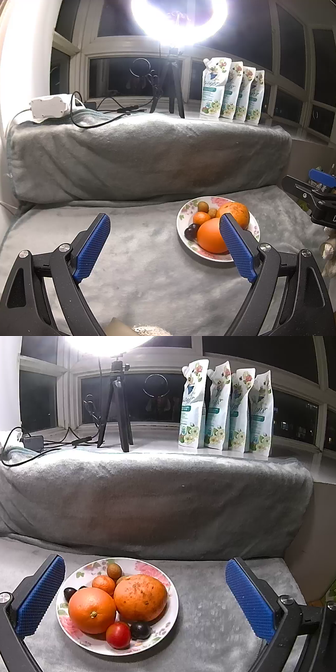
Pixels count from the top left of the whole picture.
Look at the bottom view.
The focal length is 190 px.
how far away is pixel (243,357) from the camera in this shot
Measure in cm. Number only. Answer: 80.9
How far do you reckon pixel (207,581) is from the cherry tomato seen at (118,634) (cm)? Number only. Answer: 19.2
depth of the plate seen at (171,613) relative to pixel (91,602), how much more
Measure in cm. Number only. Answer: 4.5
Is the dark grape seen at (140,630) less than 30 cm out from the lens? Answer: yes
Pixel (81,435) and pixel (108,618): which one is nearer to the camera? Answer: pixel (108,618)
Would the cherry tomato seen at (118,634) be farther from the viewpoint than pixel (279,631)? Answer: yes
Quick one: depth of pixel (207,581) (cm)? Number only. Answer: 32.7
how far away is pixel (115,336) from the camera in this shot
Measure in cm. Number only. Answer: 28.3
